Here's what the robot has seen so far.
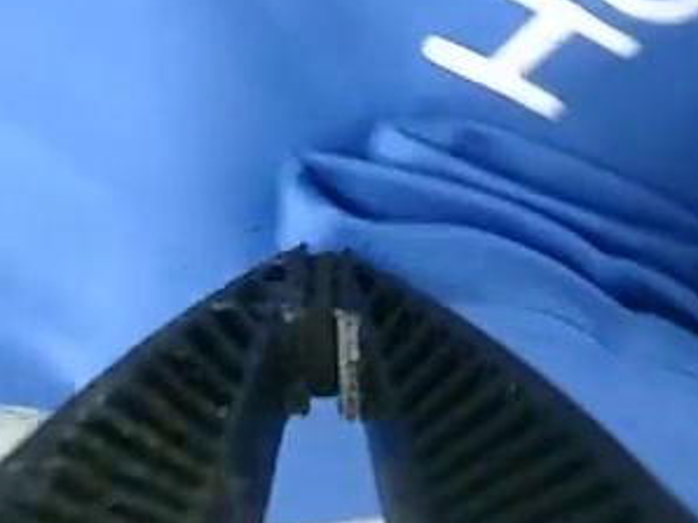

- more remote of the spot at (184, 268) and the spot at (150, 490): the spot at (184, 268)
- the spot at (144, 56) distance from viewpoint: 13 centimetres
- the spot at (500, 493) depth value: 10 centimetres
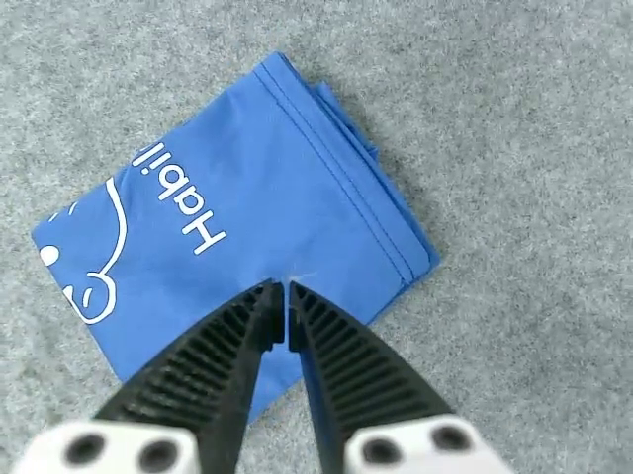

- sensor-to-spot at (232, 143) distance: 24 centimetres
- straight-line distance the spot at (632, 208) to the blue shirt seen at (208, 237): 23 centimetres
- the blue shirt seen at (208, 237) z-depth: 24 centimetres
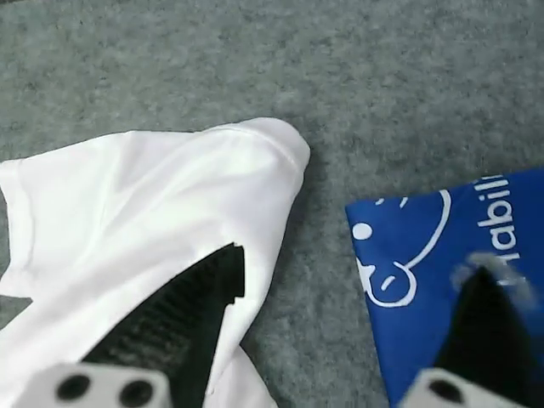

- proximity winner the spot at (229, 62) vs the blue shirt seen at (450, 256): the blue shirt seen at (450, 256)
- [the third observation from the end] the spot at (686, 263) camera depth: 14 centimetres
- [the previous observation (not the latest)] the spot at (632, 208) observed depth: 25 centimetres
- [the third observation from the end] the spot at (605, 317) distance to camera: 15 centimetres
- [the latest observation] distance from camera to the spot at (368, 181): 25 centimetres
